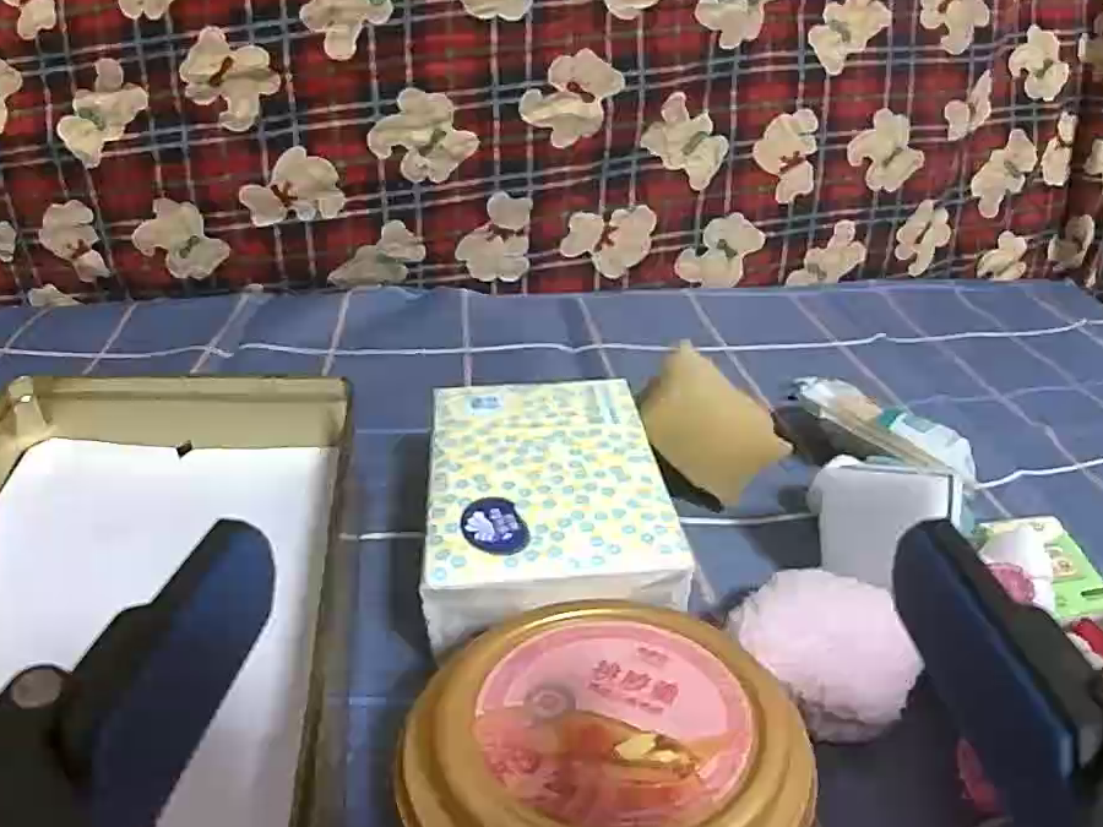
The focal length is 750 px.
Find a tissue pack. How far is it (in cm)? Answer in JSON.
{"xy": [547, 504], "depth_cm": 26.1}
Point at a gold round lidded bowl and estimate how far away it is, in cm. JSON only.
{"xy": [602, 761], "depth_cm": 16.5}
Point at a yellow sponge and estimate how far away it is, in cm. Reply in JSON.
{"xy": [712, 436], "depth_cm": 33.0}
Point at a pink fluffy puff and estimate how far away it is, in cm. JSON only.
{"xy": [829, 651], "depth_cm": 22.2}
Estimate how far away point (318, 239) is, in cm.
52.6
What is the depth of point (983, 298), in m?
0.62
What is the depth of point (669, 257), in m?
0.60
